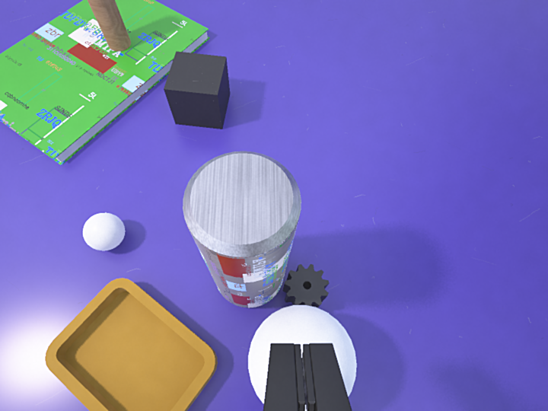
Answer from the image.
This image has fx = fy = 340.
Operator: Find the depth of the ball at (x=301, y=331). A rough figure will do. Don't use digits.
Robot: Nineteen centimetres.
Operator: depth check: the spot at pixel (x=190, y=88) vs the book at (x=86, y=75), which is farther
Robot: The book at (x=86, y=75).
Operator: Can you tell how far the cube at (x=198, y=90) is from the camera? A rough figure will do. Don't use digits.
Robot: Twenty-nine centimetres.
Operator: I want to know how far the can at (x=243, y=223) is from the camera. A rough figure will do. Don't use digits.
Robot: Fifteen centimetres.
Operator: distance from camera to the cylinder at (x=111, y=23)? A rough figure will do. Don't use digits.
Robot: Thirty-three centimetres.
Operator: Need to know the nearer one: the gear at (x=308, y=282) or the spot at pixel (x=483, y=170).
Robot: The gear at (x=308, y=282).
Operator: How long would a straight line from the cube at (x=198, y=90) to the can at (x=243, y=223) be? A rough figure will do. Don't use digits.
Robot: Nineteen centimetres.
